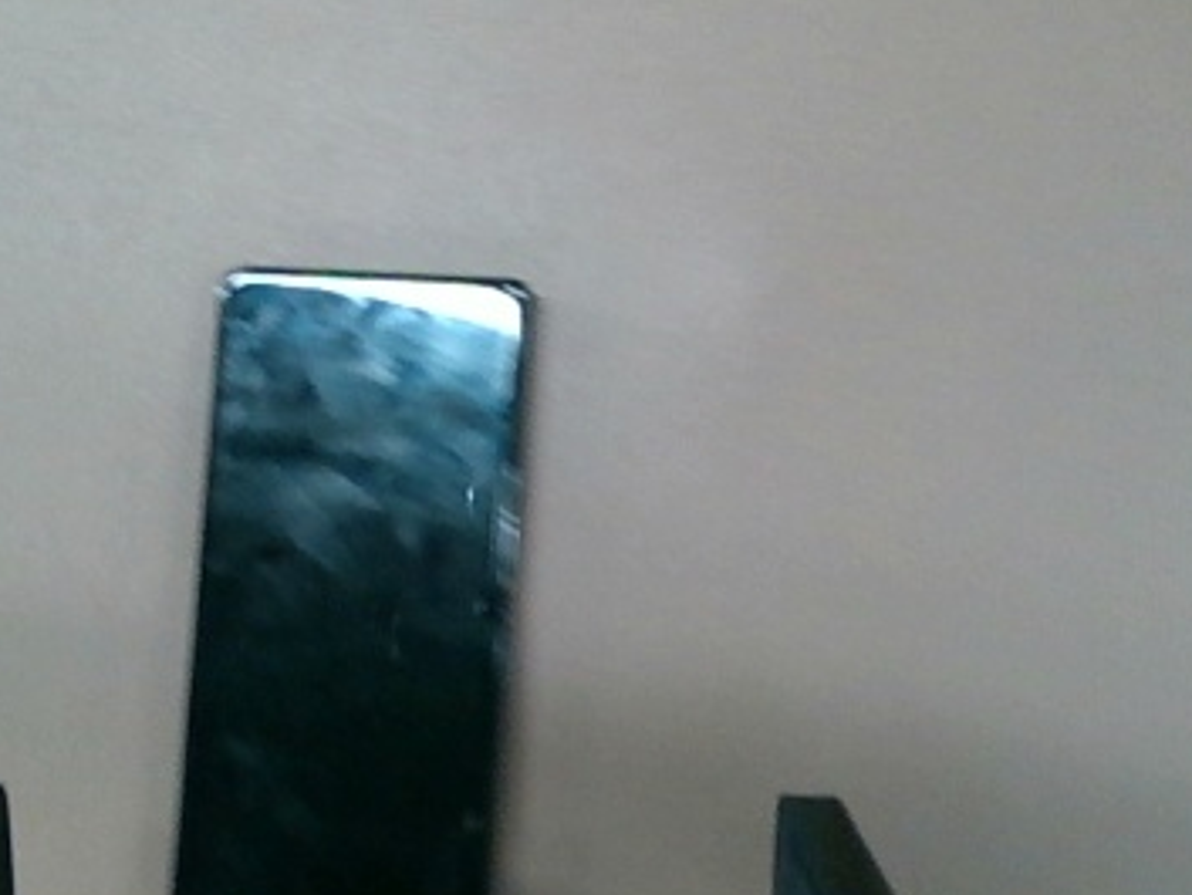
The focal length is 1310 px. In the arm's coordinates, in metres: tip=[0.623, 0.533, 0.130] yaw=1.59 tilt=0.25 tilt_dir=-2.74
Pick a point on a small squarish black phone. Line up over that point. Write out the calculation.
Small squarish black phone: pixel (359, 552)
Where the gripper would land: (493, 687)
Gap right in the picture ≈ -0.029 m
Gap up in the picture ≈ 0.031 m
Picture right, in the arm's axes = (cos(yaw), sin(yaw)) = (cos(1.59), sin(1.59)) = (-0.019, 1.000)
Picture up, in the arm's axes = (-sin(yaw), cos(yaw)) = (-1.000, -0.019)
Move = gap right * picture right + gap up * picture up = -0.029 * (-0.019, 1.000) + 0.031 * (-1.000, -0.019) = (-0.030, -0.030) m
Target = tip + move = (0.623, 0.533) + (-0.030, -0.030) = (0.593, 0.503) m
Length of the move = sqrt((-0.030)^2 + (-0.030)^2) = 0.042 m
Lined up before the move (within 0.02 m)? 0.042 >= 0.02, so no
